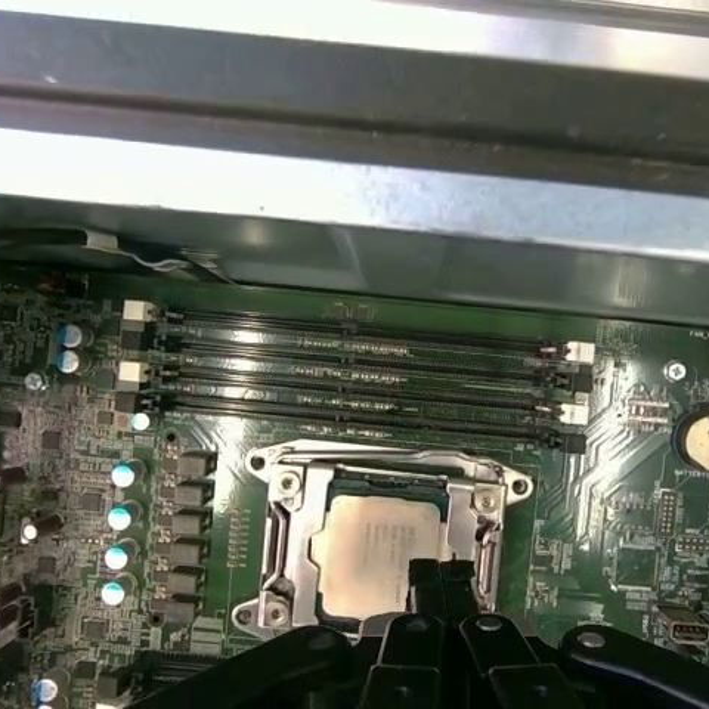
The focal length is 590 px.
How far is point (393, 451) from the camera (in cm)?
20.7
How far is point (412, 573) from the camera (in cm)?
15.0
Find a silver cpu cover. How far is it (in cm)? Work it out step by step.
Location: (355, 510)
Edges: (264, 537), (500, 555)
Apparent size = √((500 − 264)² + (555 − 537)²) = 237 px
Real size ≈ 8.3 cm
Distance from the camera = focal length × real size ÷ apparent size = 590 × 8.3 ÷ 237 = 20.7 cm
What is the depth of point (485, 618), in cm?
11.7
